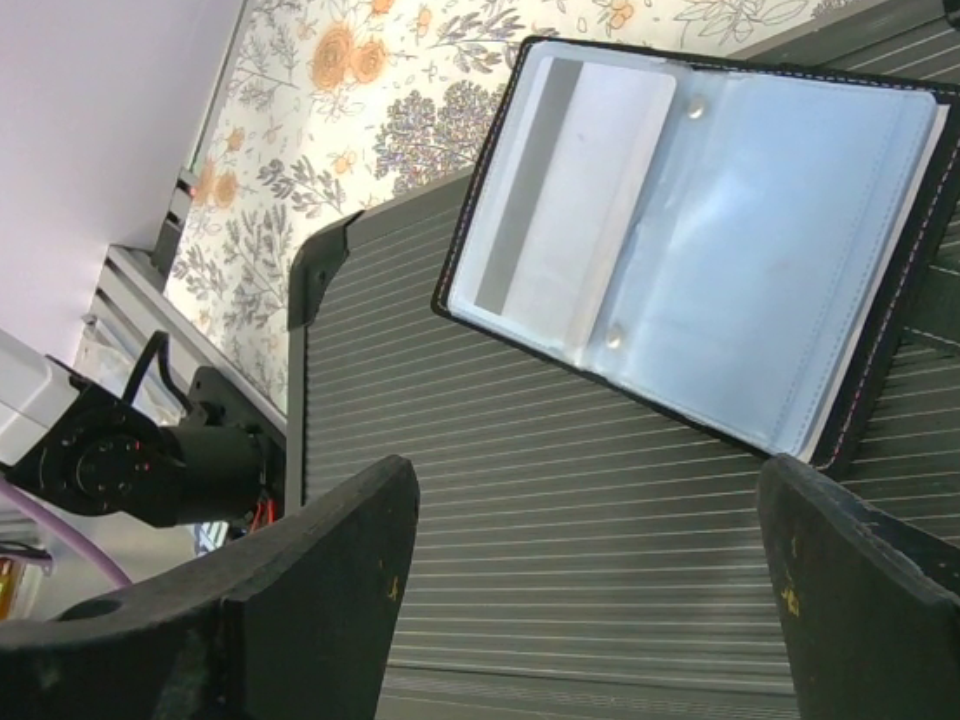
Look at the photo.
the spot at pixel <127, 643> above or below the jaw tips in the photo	below
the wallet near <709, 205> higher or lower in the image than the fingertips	higher
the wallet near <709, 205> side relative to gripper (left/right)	right
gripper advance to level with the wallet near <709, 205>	9 centimeters
